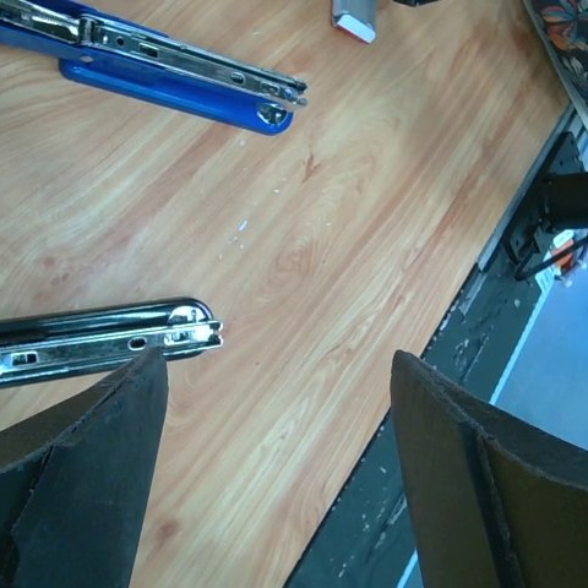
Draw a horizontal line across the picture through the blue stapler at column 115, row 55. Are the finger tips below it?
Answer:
Yes
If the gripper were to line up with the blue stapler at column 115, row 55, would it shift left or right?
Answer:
Left
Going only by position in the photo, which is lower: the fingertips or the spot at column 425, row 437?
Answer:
The spot at column 425, row 437
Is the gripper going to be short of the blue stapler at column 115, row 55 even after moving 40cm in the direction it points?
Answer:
No
